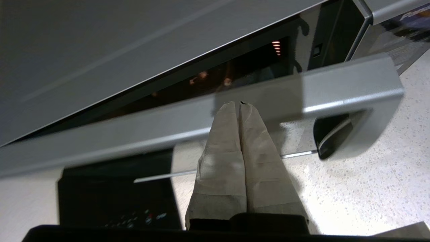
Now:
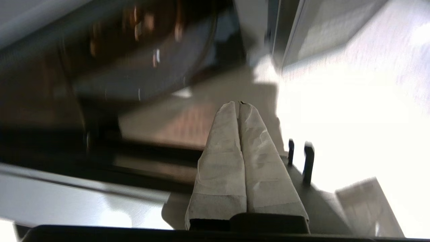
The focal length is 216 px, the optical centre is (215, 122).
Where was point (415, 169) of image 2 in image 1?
out of view
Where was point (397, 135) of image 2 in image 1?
out of view
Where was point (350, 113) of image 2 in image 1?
[392, 160]
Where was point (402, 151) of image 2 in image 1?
out of view
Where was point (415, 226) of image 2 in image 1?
out of view
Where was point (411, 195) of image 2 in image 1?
out of view
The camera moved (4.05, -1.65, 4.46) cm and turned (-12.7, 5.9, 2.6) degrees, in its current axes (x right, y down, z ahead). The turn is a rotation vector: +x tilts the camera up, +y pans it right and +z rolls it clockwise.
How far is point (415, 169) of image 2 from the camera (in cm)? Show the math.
In image 1: out of view, so can't triangulate
Depth: about 33.3 cm
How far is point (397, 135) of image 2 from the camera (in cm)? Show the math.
In image 1: out of view, so can't triangulate
Depth: about 33.8 cm
